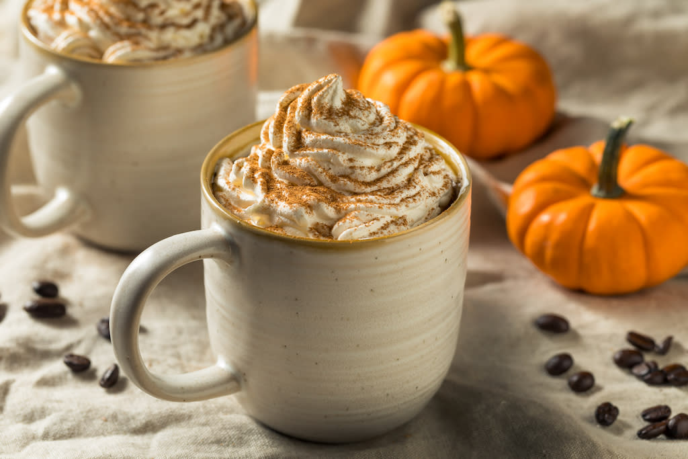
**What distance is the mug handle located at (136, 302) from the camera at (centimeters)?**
Approximately 42.2 cm.

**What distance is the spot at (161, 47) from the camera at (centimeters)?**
Approximately 54.8 cm.

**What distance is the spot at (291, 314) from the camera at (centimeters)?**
Approximately 43.0 cm.

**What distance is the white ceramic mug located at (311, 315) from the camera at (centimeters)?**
Approximately 42.8 cm.

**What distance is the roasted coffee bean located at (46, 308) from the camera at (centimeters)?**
Approximately 54.2 cm.

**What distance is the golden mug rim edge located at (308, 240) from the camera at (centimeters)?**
Approximately 41.6 cm.

